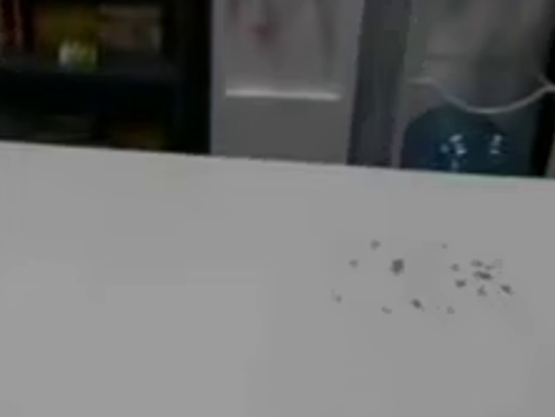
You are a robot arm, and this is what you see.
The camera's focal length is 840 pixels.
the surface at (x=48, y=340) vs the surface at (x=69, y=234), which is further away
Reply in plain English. The surface at (x=69, y=234), I'd say.
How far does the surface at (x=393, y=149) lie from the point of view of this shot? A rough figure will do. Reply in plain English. Depth: 183 cm.
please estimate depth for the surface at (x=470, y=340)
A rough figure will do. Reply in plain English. I'd estimate 49 cm.
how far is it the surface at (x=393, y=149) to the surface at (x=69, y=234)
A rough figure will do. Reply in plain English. Looks like 133 cm.
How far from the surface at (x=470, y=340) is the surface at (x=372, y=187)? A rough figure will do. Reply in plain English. My estimate is 19 cm.
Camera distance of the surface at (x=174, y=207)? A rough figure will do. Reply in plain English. Its depth is about 61 cm.
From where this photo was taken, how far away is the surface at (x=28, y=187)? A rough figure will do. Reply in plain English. Maybe 63 cm.
